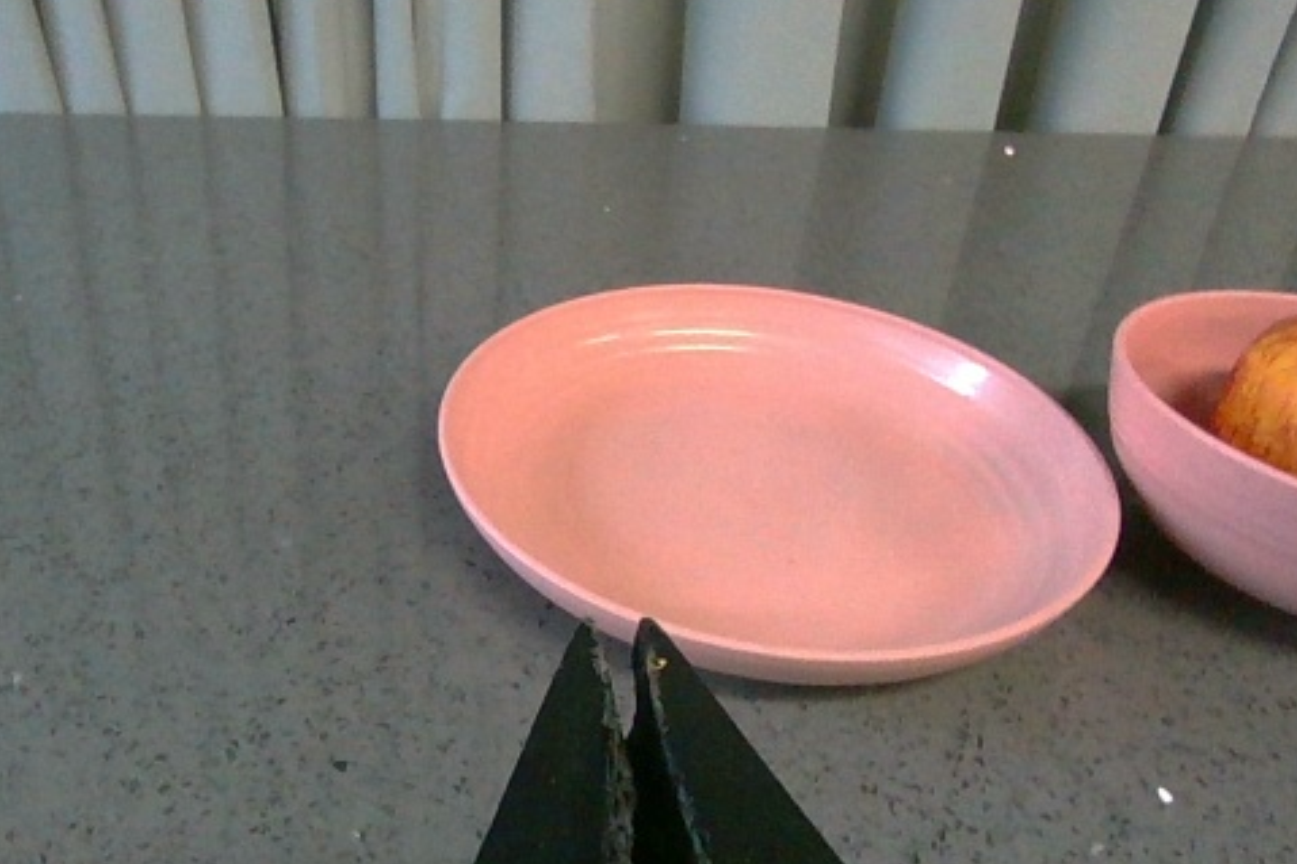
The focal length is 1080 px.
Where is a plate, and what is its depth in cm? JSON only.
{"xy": [802, 480], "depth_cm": 33.9}
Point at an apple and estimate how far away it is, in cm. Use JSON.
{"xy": [1290, 407], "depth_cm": 29.4}
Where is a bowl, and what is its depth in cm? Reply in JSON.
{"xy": [1265, 529], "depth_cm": 26.0}
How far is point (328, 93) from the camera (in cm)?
67.8
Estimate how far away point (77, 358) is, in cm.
41.0
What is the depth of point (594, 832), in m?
0.072
